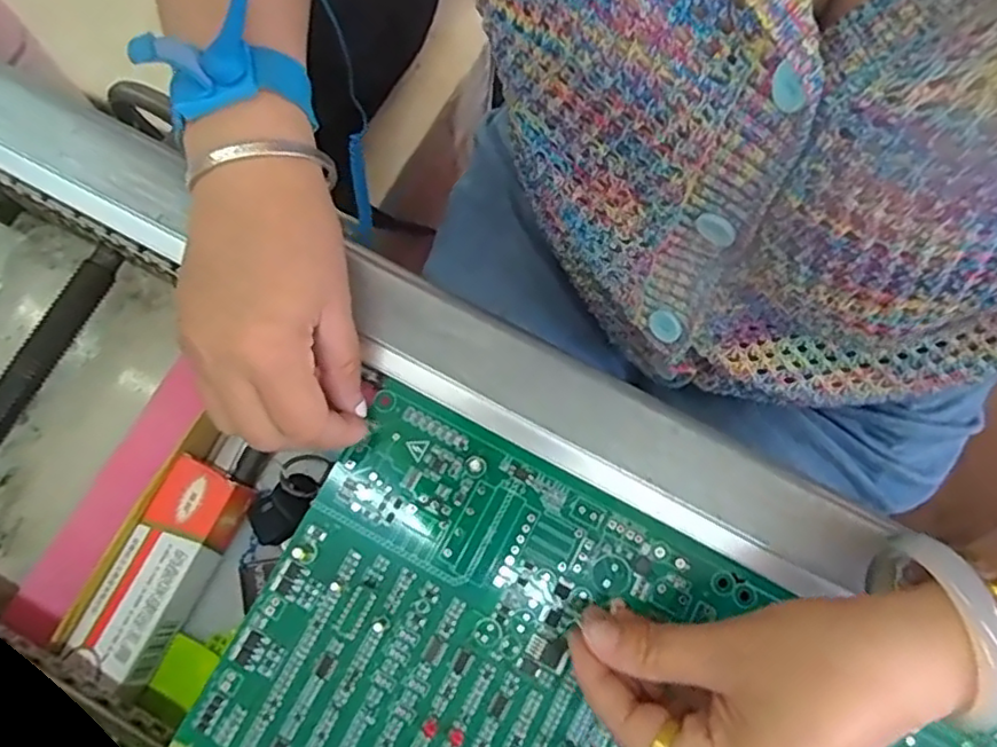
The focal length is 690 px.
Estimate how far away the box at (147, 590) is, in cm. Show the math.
Edges: (220, 471), (93, 682)
True size ≈ 12.7 cm
Size in the image = √((220 − 93)² + (682 − 471)²) = 246 px
Depth = focal length × true size / size in the image = 690 × 12.7 / 246 = 35.6 cm
